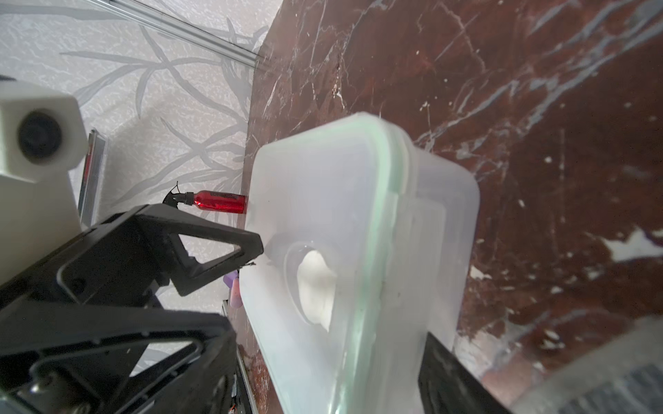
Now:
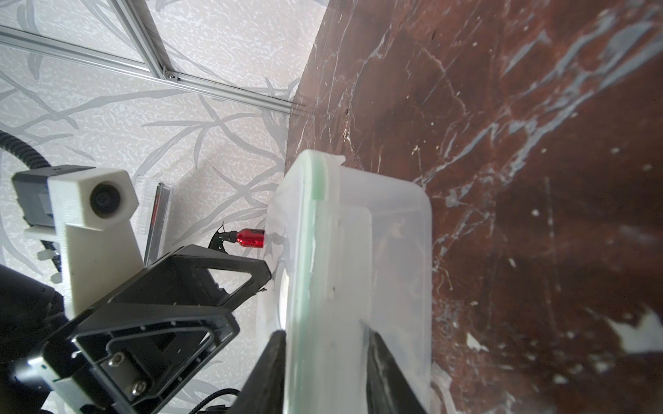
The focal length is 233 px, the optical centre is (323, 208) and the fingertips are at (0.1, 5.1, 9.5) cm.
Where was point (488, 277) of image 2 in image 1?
[496, 218]
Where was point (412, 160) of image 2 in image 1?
[420, 116]
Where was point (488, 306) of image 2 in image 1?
[494, 241]
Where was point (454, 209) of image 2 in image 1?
[465, 160]
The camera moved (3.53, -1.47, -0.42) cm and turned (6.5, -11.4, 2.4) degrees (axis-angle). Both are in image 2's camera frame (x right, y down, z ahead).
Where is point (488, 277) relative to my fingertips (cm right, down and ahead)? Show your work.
In image 1: (496, 218)
Lens distortion: small
Without the rotation = (496, 218) rotated by (-6.5, 11.4, -2.4) degrees = (585, 240)
Parallax in x = 585 - 488 = 97 px
Pixels from centre = 585 - 323 = 262 px
Depth = (focal length * move right - pixels from centre * move ahead) / parallax = (233 * 3.53 - 262 * (-0.42)) / 97 = (822.49 - (-110.04)) / 97 = 932.53 / 97 = 9.6 cm
Right of the camera = (x - centre x) * depth / focal length = (488 - 323) * 9.6 / 233 = 6.8 cm
Down from the camera = (y - centre y) * depth / focal length = (277 - 208) * 9.6 / 233 = 2.8 cm
Offset = (right, down, depth) - fingertips = (6.8, 2.8, 9.6) - (0.1, 5.1, 9.5) = (6.7, -2.3, 0.1) cm
Would the fingertips close on that exact spot? no
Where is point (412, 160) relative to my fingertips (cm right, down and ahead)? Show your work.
In image 1: (420, 116)
Lens distortion: small
Without the rotation = (420, 116) rotated by (-6.5, 11.4, -2.4) degrees = (471, 132)
Parallax in x = 471 - 412 = 59 px
Pixels from centre = 471 - 323 = 148 px
Depth = (focal length * move right - pixels from centre * move ahead) / parallax = (233 * 3.53 - 148 * (-0.42)) / 59 = (822.49 - (-62.16)) / 59 = 884.65 / 59 = 15.0 cm
Right of the camera ~ 5.7 cm
Down from the camera ~ -2.9 cm
Offset = (right, down, depth) - fingertips = (5.7, -2.9, 15.0) - (0.1, 5.1, 9.5) = (5.6, -8.0, 5.5) cm
Would the fingertips close on that exact spot? no
